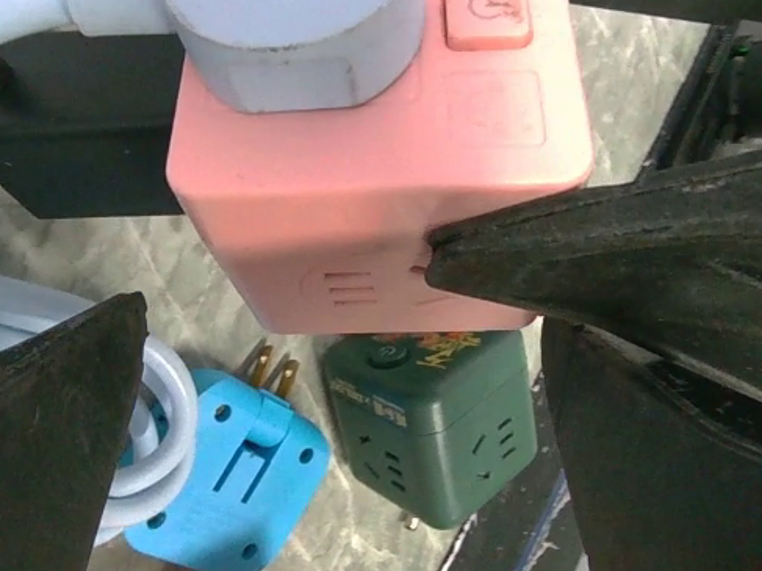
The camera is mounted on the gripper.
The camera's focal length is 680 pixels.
Assuming identical actual sizes, which would cover more pixels: the pink cube socket or the blue plug? Answer in JSON. -> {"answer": "the pink cube socket"}
For the longest reach from an image edge to the blue plug, should the arm enter from the right or left edge? Answer in JSON. -> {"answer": "right"}
If the photo were mistakenly rotated 180 degrees and then flipped left-to-right, which side of centre would the blue plug be on, right or left? Answer in JSON. -> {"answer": "left"}
Does the pink cube socket miss out on being the less distant of it and the blue plug from the lens? Answer in JSON. -> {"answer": "no"}
